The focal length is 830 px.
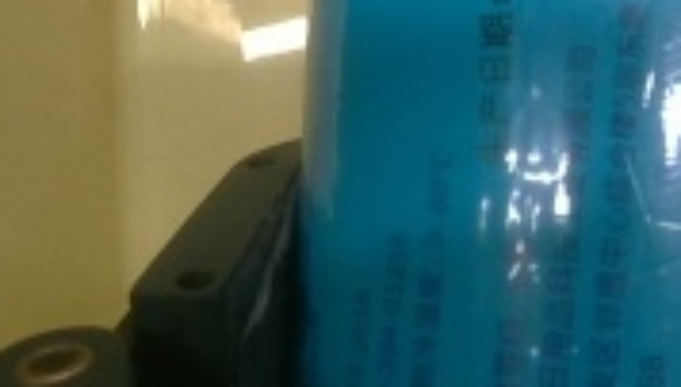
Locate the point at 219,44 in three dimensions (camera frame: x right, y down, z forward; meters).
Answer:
(-0.037, -0.048, 0.271)

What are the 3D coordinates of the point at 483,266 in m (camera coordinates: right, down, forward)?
(0.011, 0.006, 0.064)

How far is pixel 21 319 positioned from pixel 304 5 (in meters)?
0.121

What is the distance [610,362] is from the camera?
0.200 ft

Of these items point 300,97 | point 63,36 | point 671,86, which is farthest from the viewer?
point 300,97

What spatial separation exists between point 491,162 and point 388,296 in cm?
1.4

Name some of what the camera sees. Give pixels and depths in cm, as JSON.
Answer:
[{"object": "bottle", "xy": [598, 159], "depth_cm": 6.2}]

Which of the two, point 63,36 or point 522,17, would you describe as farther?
point 63,36

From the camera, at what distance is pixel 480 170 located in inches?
2.56

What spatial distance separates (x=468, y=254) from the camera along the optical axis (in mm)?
65

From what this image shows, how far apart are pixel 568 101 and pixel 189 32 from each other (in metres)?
0.222

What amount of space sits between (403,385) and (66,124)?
197mm

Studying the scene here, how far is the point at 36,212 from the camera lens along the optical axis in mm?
229

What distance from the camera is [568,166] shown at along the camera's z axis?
0.206 feet

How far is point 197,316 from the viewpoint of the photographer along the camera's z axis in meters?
0.071

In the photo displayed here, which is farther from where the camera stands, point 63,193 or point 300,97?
point 300,97

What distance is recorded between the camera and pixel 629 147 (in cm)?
6.2

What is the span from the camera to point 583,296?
62 mm
